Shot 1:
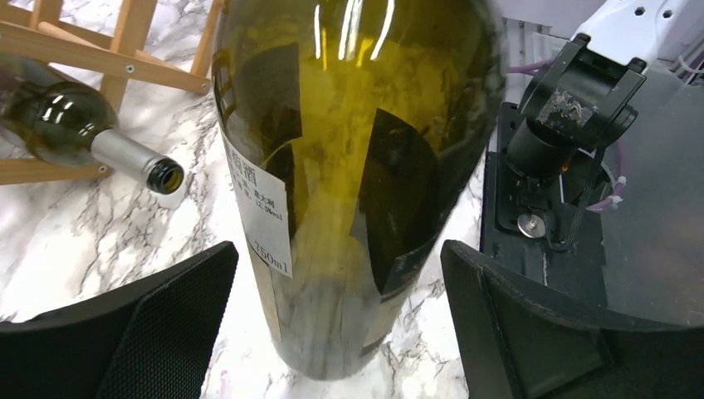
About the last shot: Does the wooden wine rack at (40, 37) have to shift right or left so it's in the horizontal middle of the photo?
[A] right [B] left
A
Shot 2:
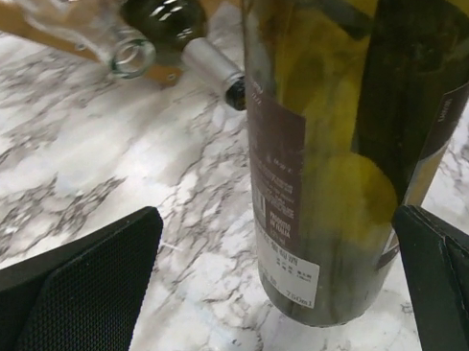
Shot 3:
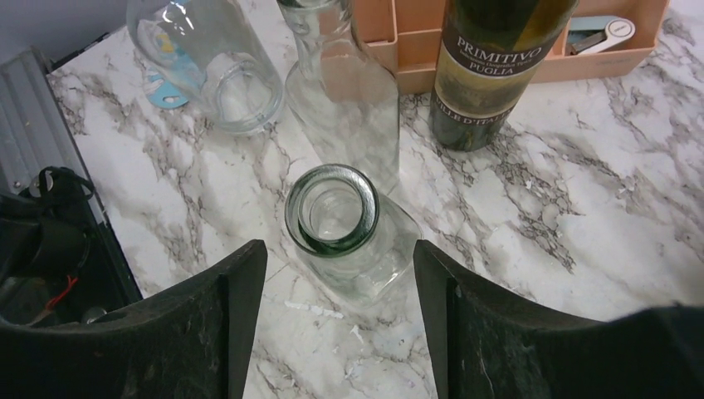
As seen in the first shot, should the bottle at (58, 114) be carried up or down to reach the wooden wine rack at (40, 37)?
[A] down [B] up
B
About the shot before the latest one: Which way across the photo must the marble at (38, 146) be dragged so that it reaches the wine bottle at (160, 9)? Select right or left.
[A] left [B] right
B
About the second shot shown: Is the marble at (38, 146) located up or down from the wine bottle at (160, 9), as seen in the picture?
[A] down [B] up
A
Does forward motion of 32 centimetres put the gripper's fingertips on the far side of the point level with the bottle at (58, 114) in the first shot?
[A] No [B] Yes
B
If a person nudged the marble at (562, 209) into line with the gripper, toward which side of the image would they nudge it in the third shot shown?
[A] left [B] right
A
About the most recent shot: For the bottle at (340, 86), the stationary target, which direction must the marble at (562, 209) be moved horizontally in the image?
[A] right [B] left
B
